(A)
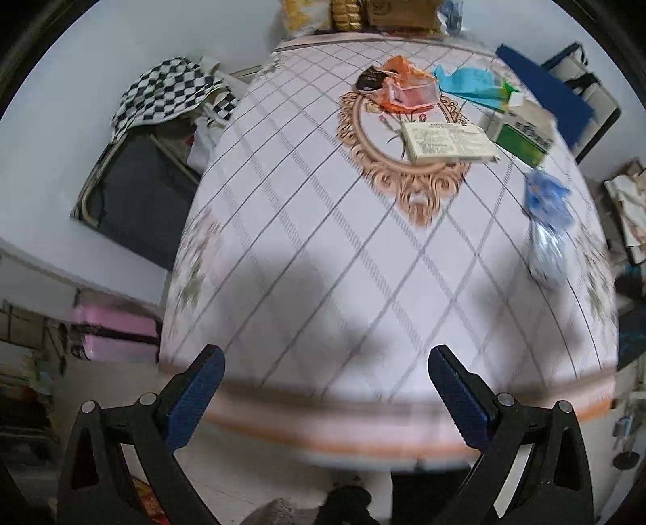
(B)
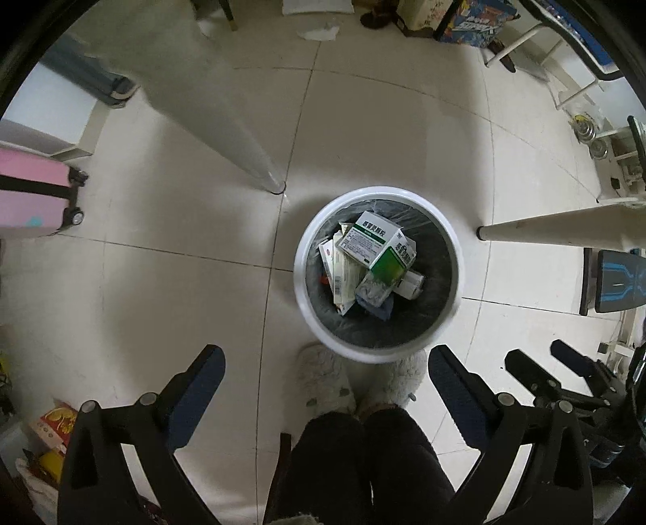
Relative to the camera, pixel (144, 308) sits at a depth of 379 mm.
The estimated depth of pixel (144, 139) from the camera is 344 mm.
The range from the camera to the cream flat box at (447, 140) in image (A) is 275 mm.
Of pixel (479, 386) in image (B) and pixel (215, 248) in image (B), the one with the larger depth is pixel (215, 248) in image (B).
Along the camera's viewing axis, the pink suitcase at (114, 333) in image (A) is 703 mm out.
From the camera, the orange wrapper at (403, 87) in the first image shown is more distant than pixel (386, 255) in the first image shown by 53 mm.
